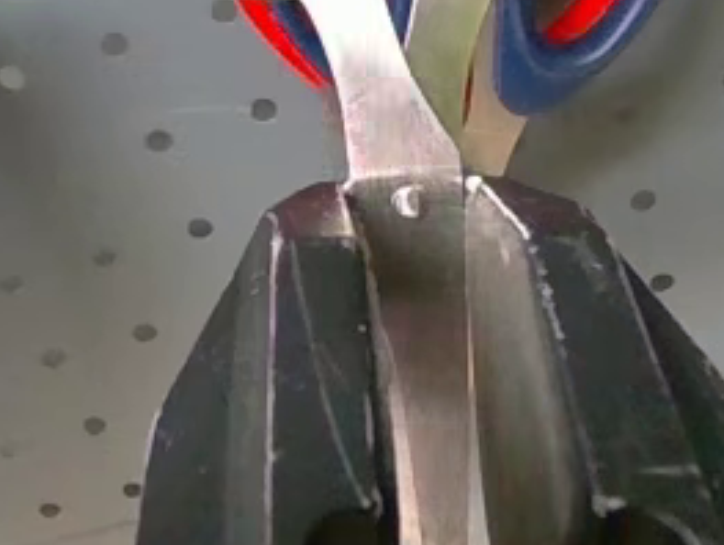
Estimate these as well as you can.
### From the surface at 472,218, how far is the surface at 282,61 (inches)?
5.0

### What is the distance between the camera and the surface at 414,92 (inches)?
3.9

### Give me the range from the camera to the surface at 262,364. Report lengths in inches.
2.9

